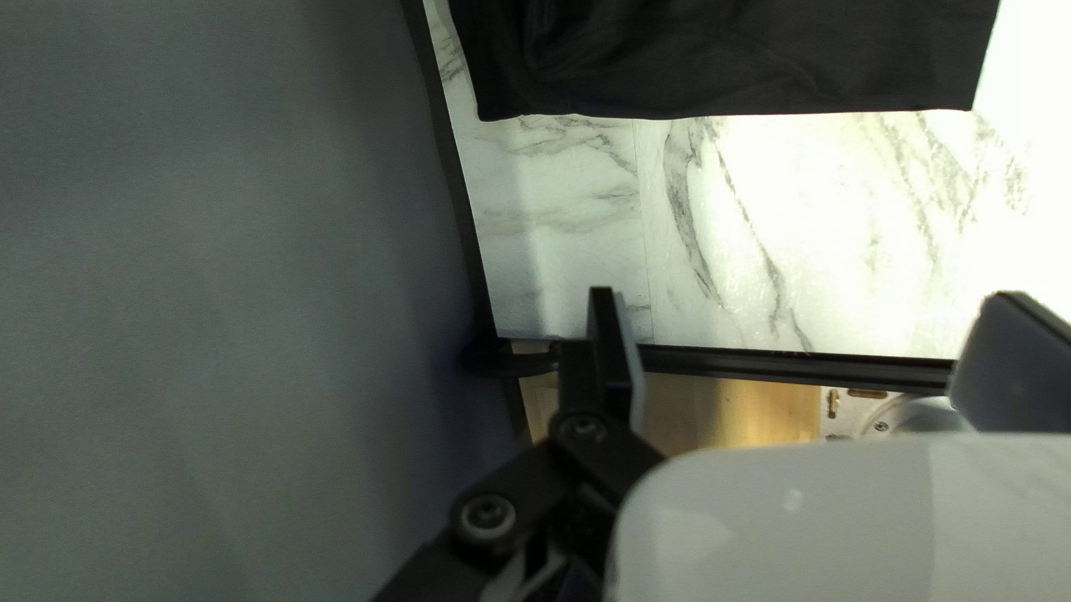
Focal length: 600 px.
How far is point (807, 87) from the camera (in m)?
0.397
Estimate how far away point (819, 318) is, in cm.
47.1
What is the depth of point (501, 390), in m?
0.648
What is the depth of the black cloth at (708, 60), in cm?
39.6
